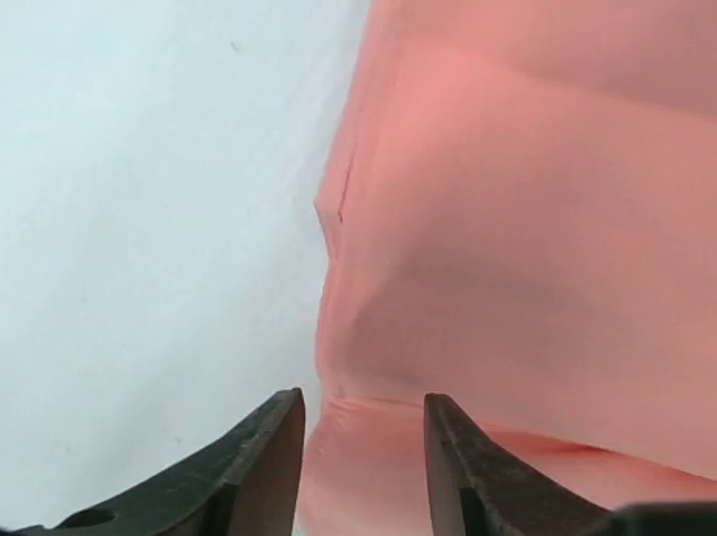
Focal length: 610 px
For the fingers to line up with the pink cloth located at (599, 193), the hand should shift 0.06 meters right.
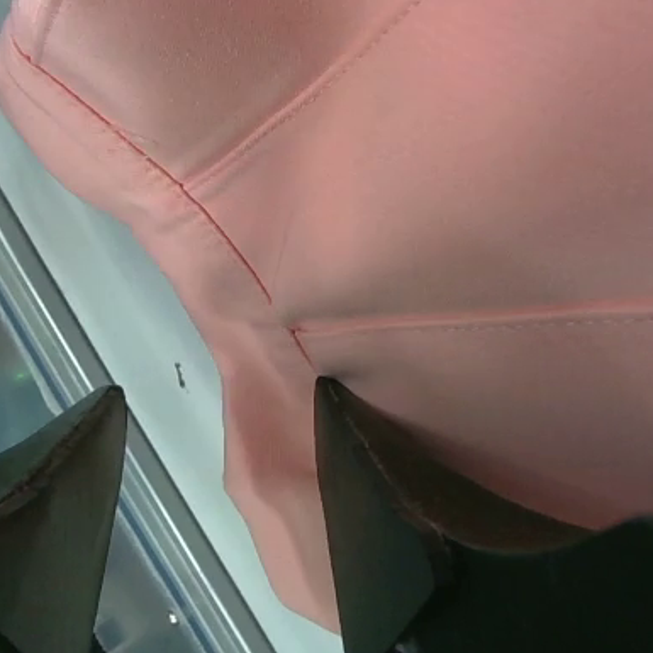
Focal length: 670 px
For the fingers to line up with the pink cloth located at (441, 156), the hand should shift 0.03 meters right.
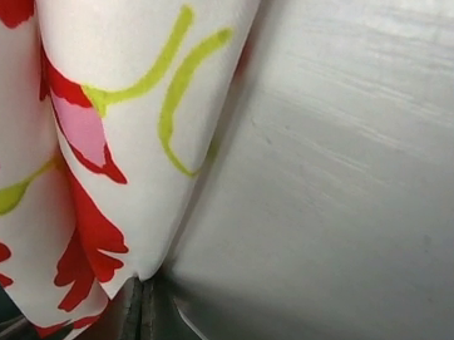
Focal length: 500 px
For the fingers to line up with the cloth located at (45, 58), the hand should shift 0.02 meters left.
